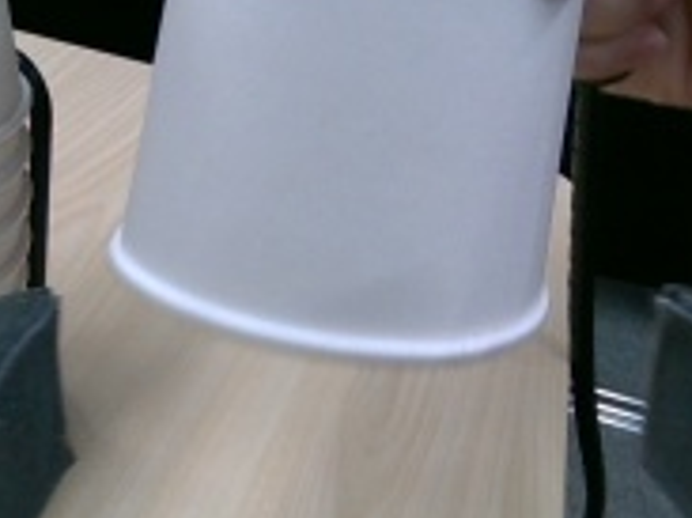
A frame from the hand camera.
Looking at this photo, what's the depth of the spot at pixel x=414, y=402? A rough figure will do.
Roughly 335 millimeters from the viewpoint.

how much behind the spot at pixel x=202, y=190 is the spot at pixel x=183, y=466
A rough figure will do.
Looks like 157 millimeters.

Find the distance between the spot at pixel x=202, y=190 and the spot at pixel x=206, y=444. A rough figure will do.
Roughly 187 millimeters.

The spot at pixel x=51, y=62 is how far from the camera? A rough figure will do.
About 545 millimeters.

